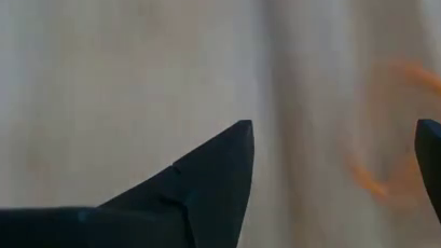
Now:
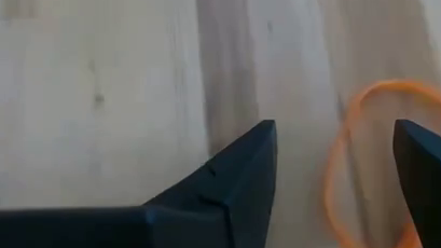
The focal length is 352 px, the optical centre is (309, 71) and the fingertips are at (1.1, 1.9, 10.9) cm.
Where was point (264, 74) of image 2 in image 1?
[302, 61]
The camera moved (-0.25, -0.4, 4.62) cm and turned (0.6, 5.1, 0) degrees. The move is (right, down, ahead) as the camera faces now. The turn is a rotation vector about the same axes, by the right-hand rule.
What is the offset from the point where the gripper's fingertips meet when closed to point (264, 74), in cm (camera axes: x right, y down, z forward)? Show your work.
In image 1: (302, 61)
Lens distortion: small
With the camera's turn undone = (302, 61) rotated by (-0.6, -5.1, 0) degrees = (271, 65)
Shift in y = 65 − 74 = -9 px, too small to triangulate
Estimated depth ≈ 11.9 cm
Right of the camera = (x − centre x) × depth ÷ focal length = (264 − 309) × 11.9 ÷ 352 = -1.5 cm
Down from the camera = (y − centre y) × depth ÷ focal length = (74 − 71) × 11.9 ÷ 352 = 0.1 cm
From the fingertips = (right, down, depth) − fingertips = (-1.5, 0.1, 11.9) − (1.1, 1.9, 10.9) = (-2.6, -1.8, 1.0) cm
Would the fingertips close on that exact spot? no
